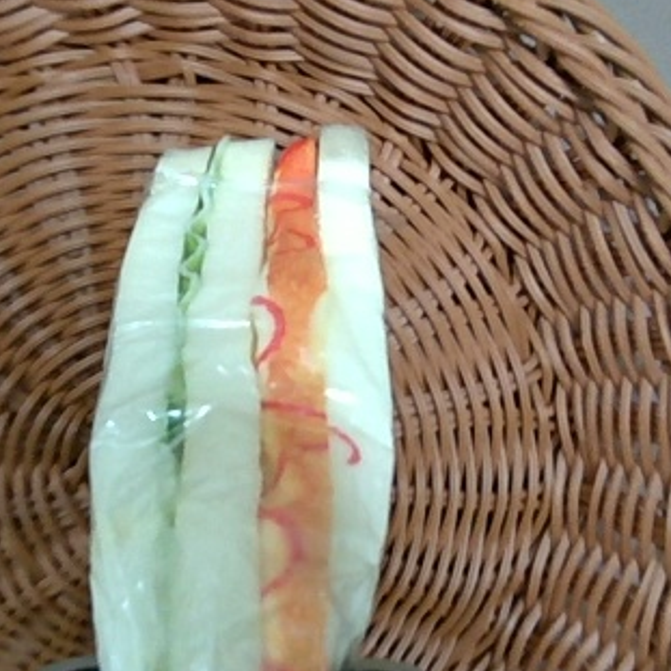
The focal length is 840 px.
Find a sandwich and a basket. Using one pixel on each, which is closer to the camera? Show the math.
Sandwich: pixel (244, 475), depth ≈ 13.1 cm
Basket: pixel (553, 238), depth ≈ 21.2 cm
Comparison: 13.1 < 21.2
Closer to the camera: sandwich
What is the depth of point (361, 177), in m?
0.160
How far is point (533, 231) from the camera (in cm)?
21.5
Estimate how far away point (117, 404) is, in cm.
13.8
